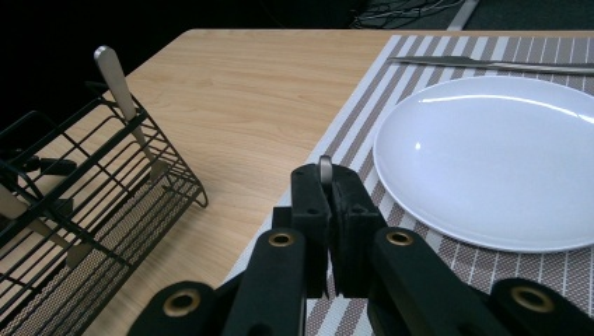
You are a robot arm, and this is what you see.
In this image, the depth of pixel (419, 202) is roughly 25.3 centimeters.
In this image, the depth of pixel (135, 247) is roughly 31.1 centimeters.
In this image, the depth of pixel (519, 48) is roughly 36.5 centimeters.
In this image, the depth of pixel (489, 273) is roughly 21.4 centimeters.
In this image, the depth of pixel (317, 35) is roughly 51.9 centimeters.
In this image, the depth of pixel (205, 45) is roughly 61.6 centimeters.
